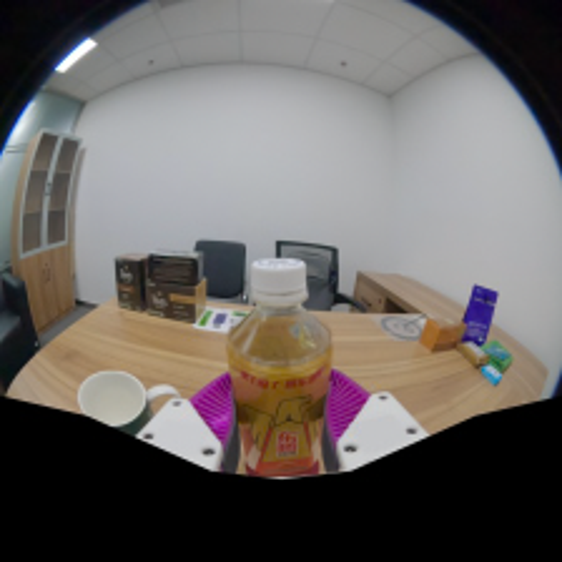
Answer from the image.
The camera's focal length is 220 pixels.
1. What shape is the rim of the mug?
Round
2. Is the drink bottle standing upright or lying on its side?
Standing upright
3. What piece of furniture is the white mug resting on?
Table
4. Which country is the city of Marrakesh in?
Morocco
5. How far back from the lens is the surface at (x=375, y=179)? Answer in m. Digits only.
1.61
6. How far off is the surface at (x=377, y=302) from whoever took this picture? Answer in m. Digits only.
1.17
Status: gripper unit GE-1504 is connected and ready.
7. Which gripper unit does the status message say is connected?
GE-1504
